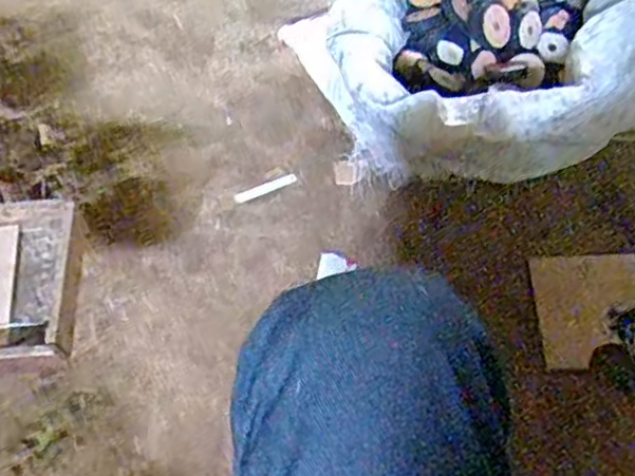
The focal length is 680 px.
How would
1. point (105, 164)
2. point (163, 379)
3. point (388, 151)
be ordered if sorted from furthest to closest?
point (105, 164) > point (388, 151) > point (163, 379)

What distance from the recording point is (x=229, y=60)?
947 mm

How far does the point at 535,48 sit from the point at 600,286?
0.300 meters

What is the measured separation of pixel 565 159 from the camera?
2.315 feet

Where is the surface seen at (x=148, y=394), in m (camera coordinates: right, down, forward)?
(-0.171, 0.160, 0.723)

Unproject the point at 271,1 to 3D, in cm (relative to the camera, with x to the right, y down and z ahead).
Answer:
(-6.7, -34.8, 100.7)

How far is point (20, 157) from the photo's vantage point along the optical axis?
0.916 metres

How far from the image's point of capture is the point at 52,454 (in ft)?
2.339

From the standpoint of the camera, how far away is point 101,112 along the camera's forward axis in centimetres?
93.0

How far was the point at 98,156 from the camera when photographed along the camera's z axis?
89.6 cm

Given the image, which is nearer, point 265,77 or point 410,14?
point 410,14

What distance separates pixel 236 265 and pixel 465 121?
30.7cm

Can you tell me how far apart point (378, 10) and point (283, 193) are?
0.250m

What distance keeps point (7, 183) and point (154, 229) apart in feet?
0.695

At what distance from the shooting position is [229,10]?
1.004 m

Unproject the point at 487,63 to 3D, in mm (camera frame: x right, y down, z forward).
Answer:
(204, -208, 799)

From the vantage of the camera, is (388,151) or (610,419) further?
(388,151)

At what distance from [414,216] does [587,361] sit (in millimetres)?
260

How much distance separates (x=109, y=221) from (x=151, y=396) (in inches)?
9.48

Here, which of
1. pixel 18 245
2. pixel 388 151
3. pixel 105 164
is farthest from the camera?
pixel 105 164

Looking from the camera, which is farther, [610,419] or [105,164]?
[105,164]

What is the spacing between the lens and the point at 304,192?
0.851m

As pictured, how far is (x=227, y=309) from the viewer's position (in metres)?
0.767
